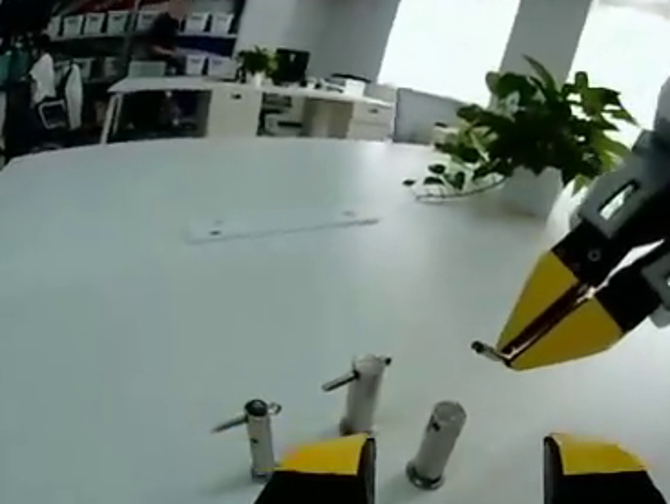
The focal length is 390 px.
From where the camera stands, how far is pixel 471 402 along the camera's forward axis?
0.925 feet

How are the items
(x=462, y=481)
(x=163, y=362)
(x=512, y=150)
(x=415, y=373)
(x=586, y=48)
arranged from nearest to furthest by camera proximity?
(x=462, y=481) < (x=163, y=362) < (x=415, y=373) < (x=512, y=150) < (x=586, y=48)

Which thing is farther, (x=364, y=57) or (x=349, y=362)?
(x=364, y=57)

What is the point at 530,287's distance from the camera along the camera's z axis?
145 mm

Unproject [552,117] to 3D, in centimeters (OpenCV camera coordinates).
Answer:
(44.0, -29.5, 69.0)

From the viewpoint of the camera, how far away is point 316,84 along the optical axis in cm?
365.9

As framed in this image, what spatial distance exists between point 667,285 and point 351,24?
5.521 meters

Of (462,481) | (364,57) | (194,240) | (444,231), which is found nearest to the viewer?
(462,481)

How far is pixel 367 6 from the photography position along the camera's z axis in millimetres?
4377

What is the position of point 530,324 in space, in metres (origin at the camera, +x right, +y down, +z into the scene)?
(0.079, 0.030, 0.141)

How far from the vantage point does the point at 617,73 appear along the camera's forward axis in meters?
1.838

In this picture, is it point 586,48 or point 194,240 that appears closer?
point 194,240

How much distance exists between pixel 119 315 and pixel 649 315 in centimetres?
39.4

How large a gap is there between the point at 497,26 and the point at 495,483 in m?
3.521

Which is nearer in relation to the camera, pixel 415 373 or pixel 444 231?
pixel 415 373

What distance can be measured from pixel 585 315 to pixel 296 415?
0.206m

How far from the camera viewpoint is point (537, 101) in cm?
72.7

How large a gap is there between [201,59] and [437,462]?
516.8cm

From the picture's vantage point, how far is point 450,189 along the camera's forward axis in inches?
34.22

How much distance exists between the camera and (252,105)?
9.293 ft

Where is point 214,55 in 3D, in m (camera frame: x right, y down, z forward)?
(-1.708, -2.449, 4.380)

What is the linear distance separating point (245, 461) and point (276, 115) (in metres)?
4.189

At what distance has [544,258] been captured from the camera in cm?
14.4
